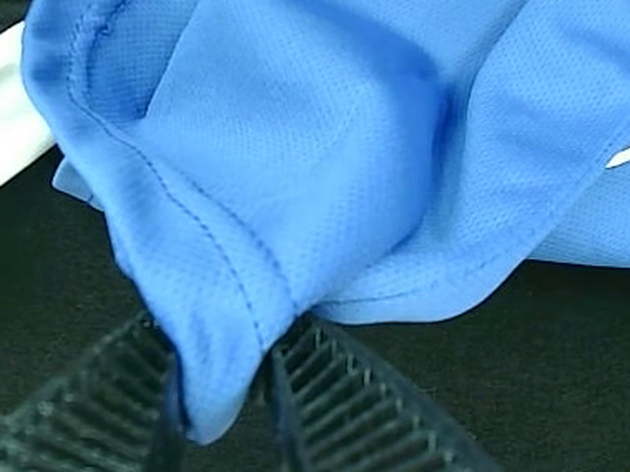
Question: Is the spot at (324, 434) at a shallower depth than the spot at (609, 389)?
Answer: yes

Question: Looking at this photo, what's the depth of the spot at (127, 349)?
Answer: 11 centimeters

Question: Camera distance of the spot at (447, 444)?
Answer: 9 centimeters

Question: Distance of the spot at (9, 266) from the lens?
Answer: 24 centimeters

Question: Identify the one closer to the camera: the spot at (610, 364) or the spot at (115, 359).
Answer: the spot at (115, 359)

